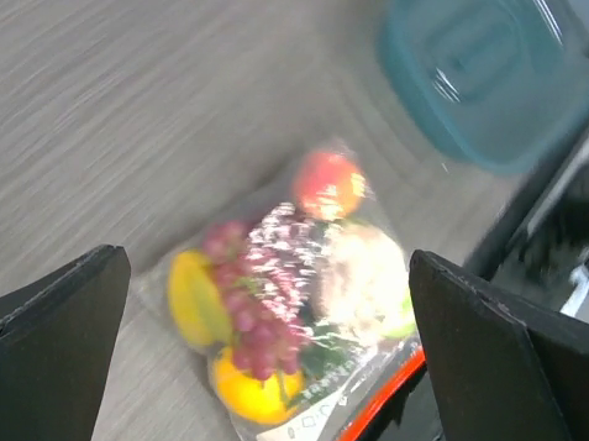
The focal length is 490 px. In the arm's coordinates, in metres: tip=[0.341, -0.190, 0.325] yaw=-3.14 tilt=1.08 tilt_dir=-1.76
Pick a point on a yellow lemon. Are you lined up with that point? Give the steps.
Yellow lemon: at (258, 402)
Spot straight below the gripper: (151, 269)
Error right in the image ≈ 0.081 m
Error up in the image ≈ -0.105 m
Image right, in the arm's axes = (cos(yaw), sin(yaw)) = (cos(-3.14), sin(-3.14)) = (-1.000, -0.002)
Image up, in the arm's axes = (-sin(yaw), cos(yaw)) = (0.002, -1.000)
Move = error right × image right + error up × image up = 0.081 × (-1.000, -0.002) + (-0.105) × (0.002, -1.000) = (-0.081, 0.105) m
New position = tip + move = (0.341, -0.190) + (-0.081, 0.105) = (0.260, -0.085) m
Length of the move = √((-0.081)² + 0.105²) = 0.133 m
Lined up (within 0.02 m)? 0.133 ≥ 0.02, so no
